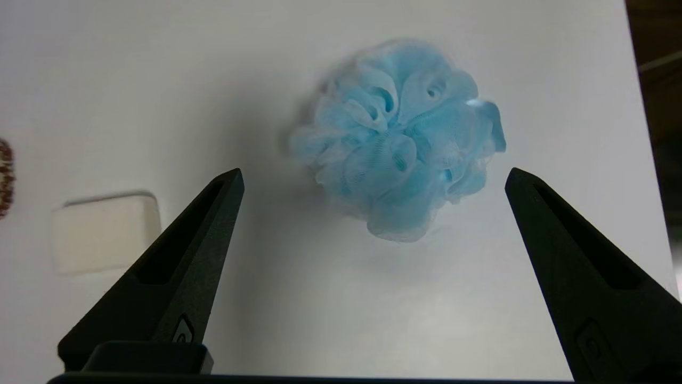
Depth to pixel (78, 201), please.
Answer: about 0.318 meters
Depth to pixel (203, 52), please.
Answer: about 0.331 meters
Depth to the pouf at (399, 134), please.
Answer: about 0.221 meters
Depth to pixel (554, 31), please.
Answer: about 0.331 meters
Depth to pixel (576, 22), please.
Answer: about 0.332 meters
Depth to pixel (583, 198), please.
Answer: about 0.317 meters
